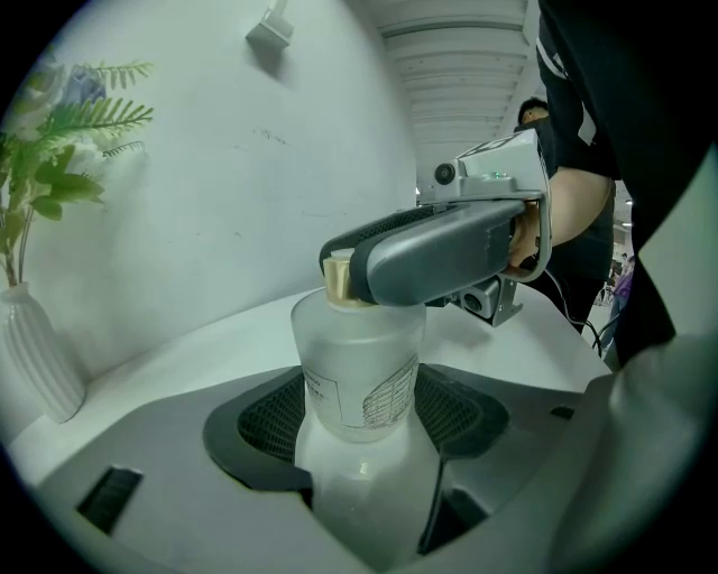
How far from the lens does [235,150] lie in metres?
0.20

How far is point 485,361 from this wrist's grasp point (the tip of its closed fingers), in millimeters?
151

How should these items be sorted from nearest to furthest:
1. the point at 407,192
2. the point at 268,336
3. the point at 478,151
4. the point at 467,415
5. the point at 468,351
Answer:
the point at 467,415 < the point at 478,151 < the point at 468,351 < the point at 268,336 < the point at 407,192

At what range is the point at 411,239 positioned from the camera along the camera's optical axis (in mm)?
68

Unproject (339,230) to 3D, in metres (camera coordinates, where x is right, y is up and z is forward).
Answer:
(-0.063, 0.174, 0.520)

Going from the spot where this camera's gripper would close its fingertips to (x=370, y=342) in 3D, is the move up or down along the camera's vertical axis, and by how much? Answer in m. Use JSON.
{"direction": "up", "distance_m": 0.029}

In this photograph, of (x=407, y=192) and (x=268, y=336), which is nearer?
(x=268, y=336)

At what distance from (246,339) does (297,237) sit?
0.835 ft

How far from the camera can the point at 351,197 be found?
55.7cm

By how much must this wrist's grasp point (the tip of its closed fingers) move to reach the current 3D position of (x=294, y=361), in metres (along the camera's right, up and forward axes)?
(-0.078, -0.030, 0.058)

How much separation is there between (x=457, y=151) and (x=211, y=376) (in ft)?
13.71

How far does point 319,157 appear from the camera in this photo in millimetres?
382

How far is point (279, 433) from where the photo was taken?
0.05 metres

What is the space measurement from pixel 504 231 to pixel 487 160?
0.302 feet

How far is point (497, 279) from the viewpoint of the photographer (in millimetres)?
122

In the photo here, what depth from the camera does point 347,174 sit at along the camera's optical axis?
511mm

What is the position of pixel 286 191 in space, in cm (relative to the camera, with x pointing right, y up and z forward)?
(-15.5, 20.1, 31.8)

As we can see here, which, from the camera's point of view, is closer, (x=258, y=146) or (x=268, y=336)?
(x=268, y=336)

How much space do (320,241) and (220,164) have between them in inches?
11.47

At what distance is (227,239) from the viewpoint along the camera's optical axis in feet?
0.75

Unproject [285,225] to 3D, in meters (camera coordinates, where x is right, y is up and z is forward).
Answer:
(-0.157, 0.127, 0.334)

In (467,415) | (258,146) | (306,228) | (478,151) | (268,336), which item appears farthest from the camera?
(306,228)

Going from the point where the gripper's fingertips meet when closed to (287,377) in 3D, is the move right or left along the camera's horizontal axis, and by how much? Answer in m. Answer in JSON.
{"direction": "left", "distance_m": 0.036}

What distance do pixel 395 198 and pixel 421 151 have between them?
2.83 metres

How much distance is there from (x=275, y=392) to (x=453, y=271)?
0.09 m

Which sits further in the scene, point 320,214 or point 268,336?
point 320,214

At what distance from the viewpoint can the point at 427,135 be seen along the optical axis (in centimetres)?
225.8
